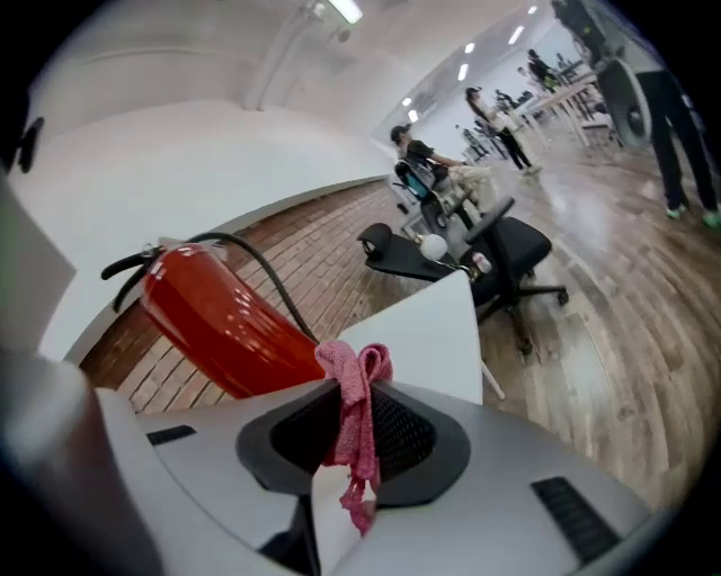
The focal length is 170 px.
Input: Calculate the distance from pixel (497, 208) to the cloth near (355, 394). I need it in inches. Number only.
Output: 28.4
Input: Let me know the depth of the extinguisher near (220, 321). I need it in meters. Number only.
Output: 0.146
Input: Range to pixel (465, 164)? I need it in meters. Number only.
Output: 1.299
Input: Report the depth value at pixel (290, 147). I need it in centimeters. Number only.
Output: 107.4
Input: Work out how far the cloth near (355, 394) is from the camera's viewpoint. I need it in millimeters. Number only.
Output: 95
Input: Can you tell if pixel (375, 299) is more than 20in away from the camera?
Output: yes
